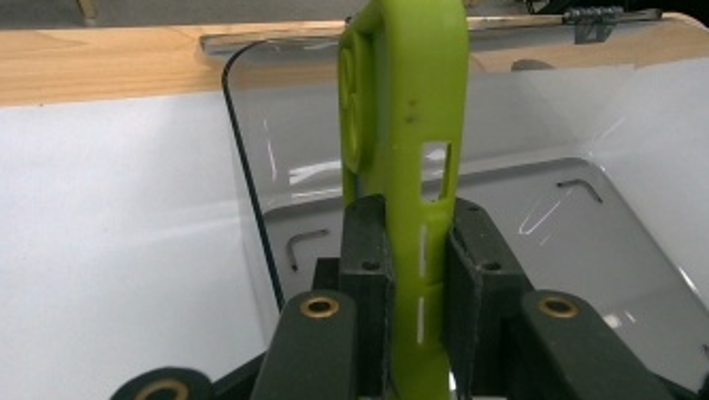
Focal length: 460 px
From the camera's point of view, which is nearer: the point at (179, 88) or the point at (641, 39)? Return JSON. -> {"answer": "point at (641, 39)"}
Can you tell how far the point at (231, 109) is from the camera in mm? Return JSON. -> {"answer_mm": 141}
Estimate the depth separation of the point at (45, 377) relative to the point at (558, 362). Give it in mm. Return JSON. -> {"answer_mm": 118}
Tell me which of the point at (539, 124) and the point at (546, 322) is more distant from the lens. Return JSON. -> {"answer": "point at (539, 124)"}
